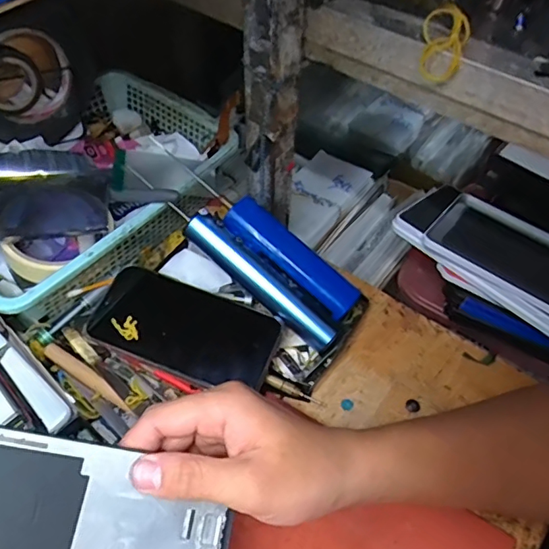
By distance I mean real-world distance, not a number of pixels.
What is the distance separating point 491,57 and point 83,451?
1.021ft

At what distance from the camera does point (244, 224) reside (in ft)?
1.427

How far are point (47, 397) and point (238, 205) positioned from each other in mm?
213

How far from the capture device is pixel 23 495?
9.83 inches

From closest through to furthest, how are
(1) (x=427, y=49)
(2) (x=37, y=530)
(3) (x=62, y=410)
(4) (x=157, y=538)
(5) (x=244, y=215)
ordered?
(2) (x=37, y=530) < (4) (x=157, y=538) < (1) (x=427, y=49) < (3) (x=62, y=410) < (5) (x=244, y=215)

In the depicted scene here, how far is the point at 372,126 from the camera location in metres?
0.693

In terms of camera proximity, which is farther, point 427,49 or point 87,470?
point 427,49

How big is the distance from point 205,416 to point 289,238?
0.196 metres

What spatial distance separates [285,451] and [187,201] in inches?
9.85

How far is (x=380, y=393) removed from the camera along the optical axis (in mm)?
415

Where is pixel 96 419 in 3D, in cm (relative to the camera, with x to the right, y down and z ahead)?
(-13.6, 11.1, 39.1)

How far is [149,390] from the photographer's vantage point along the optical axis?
0.394m

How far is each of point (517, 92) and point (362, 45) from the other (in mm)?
99

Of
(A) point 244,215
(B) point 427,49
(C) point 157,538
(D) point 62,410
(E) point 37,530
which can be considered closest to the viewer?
(E) point 37,530

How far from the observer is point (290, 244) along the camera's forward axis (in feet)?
1.434

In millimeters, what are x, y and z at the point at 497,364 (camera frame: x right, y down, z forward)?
(186, 75, 429)

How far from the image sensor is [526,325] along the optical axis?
1.403 feet

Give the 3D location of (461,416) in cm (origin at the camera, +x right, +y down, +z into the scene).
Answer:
(12.1, 9.2, 33.2)

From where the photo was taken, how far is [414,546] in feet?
1.128

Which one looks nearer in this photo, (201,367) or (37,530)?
(37,530)

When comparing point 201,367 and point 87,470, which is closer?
point 87,470

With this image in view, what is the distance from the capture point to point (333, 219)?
0.613 metres
